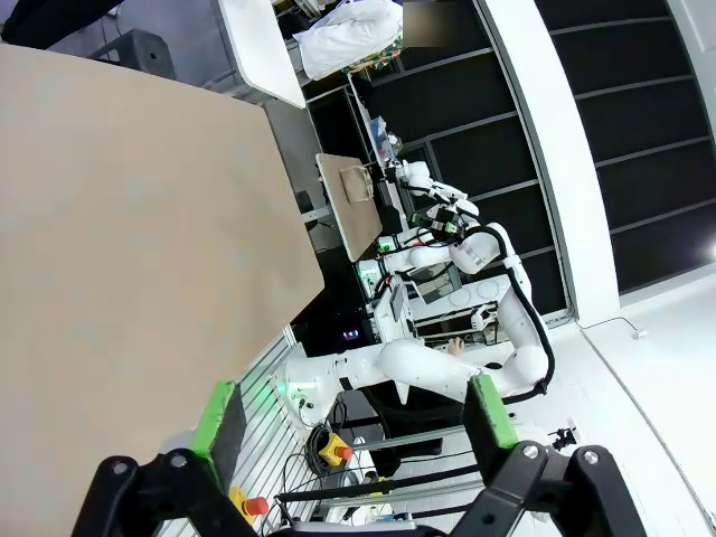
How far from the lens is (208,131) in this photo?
0.81m

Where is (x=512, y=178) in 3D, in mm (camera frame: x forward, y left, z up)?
(3996, -1650, 1015)

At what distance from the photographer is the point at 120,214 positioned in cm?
51.2

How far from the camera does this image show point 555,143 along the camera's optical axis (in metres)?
3.54

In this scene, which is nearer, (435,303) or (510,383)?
(510,383)

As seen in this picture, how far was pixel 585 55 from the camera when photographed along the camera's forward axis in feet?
10.71

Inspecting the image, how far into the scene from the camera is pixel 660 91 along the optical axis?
10.246 ft

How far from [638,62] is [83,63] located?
4.71 metres

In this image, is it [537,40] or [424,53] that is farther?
[424,53]

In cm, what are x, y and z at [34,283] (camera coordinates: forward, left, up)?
(35.0, 35.8, -1.0)

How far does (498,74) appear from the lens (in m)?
3.74

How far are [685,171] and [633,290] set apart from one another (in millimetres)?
1452

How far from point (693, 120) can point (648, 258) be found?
1.68 metres

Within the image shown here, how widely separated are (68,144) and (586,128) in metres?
4.26

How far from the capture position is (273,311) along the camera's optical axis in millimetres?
896

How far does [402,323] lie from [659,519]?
6.370ft

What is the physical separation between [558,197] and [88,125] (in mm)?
4018

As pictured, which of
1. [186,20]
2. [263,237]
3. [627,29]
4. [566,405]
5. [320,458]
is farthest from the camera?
[627,29]

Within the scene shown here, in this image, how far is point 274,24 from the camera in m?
1.52

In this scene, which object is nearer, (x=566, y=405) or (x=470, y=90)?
(x=566, y=405)

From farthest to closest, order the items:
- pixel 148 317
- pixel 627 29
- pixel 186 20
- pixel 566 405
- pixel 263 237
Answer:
1. pixel 627 29
2. pixel 566 405
3. pixel 186 20
4. pixel 263 237
5. pixel 148 317

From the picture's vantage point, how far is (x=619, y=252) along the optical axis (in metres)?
3.63

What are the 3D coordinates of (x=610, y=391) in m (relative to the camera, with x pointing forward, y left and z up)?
(2.513, -1.875, -0.860)
